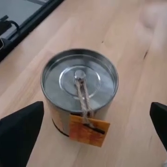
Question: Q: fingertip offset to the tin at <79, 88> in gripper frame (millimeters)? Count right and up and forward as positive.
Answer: [-15, 5, 26]

